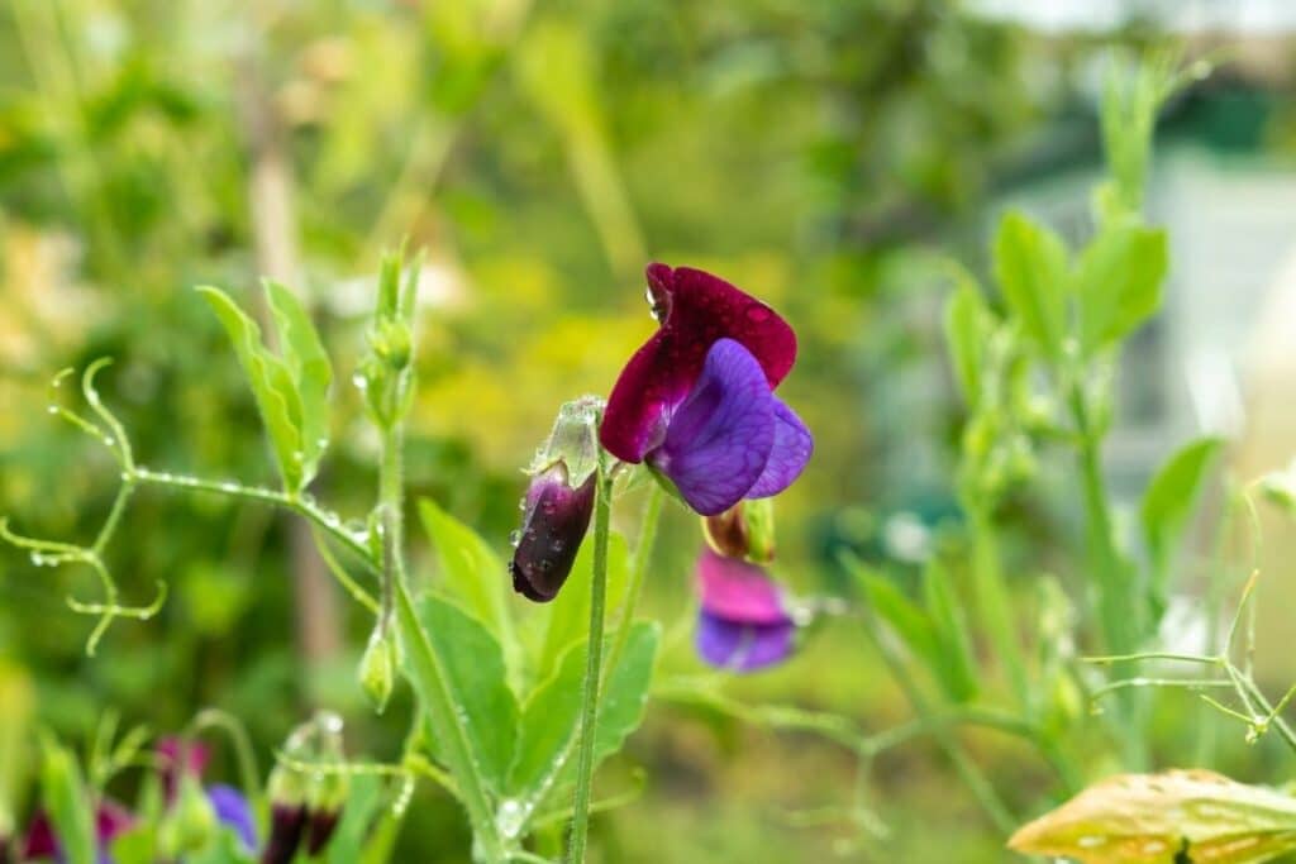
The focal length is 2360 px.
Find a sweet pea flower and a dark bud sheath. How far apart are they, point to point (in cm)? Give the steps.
Sweet pea flower: at (708, 394), depth ≈ 34.1 cm
Dark bud sheath: at (551, 533), depth ≈ 33.1 cm
Gap across the image ≈ 3.0 cm
Depth gap = 34.1 - 33.1 = 1.0 cm
Total distance = √(gap across the image² + depth gap²) = √(3.0² + 1.0²) = 3.2 cm
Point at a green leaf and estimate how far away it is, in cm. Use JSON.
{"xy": [266, 385], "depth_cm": 36.7}
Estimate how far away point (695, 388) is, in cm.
34.3
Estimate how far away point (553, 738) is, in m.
0.381
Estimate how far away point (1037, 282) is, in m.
0.460
